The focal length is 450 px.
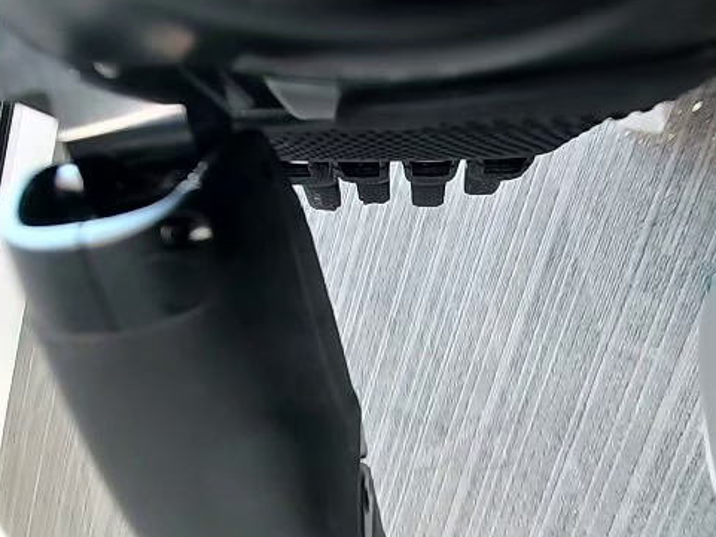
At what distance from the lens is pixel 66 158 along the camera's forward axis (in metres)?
0.060

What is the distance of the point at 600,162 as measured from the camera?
0.592 m

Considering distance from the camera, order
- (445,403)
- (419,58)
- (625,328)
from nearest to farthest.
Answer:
1. (419,58)
2. (625,328)
3. (445,403)

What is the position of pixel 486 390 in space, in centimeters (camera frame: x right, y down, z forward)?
(19.4, 18.6, 66.3)

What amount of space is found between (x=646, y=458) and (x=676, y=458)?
1.30 inches

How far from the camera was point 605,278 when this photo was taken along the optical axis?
0.579m

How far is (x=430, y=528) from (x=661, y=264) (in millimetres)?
523

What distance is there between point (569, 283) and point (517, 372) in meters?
0.150

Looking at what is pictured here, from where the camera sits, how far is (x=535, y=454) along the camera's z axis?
2.014 ft

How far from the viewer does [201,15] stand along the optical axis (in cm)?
4.8

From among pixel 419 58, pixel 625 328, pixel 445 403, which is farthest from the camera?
pixel 445 403

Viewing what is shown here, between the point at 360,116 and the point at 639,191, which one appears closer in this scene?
the point at 360,116

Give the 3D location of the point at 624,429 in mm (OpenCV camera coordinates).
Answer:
(346, 209, 551)

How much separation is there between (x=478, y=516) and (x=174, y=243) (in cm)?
73.9

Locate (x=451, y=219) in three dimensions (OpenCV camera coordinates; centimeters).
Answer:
(15.2, -7.9, 71.8)

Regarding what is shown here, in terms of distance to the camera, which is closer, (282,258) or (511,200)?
(282,258)

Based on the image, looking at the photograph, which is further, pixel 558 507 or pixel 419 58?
pixel 558 507

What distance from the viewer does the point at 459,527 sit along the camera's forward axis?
2.197 ft

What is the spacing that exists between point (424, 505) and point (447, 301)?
32.9 centimetres

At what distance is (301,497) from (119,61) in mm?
59

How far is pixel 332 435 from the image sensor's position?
6.6cm

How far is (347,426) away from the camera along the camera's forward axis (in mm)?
72

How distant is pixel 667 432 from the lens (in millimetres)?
521
